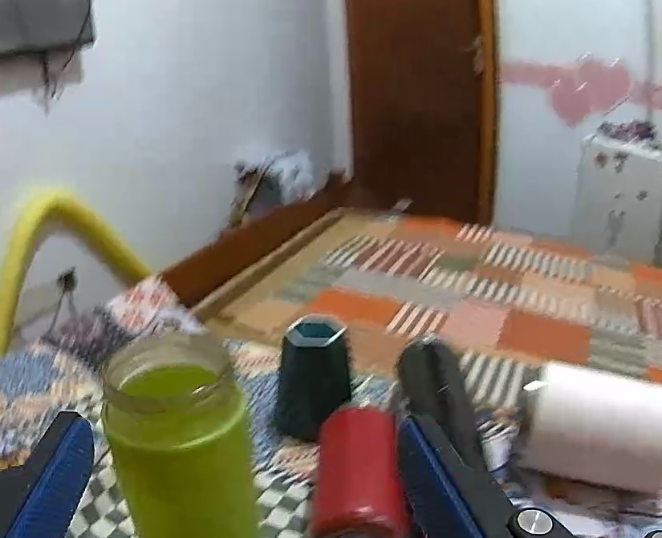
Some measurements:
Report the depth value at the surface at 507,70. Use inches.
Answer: The depth is 78.4 in.
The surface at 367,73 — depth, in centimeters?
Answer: 286.2 cm from the camera.
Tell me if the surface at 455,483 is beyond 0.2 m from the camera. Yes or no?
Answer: no
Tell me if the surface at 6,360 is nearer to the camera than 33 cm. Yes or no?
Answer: no
